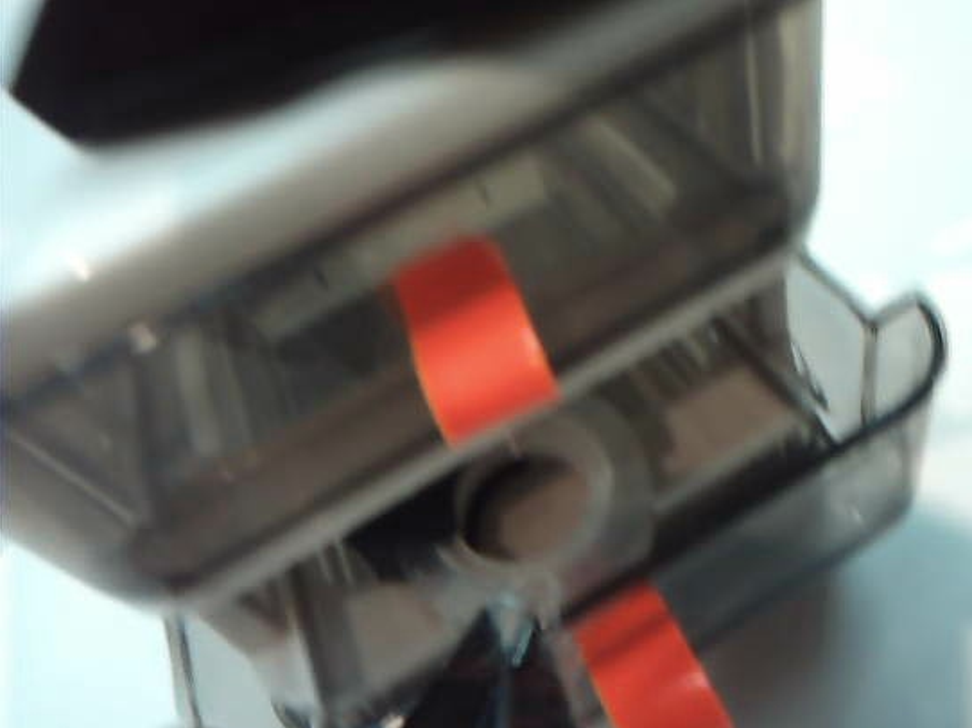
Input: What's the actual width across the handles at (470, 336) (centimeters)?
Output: 1.6 centimeters.
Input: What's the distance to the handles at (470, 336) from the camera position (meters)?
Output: 0.108 meters.
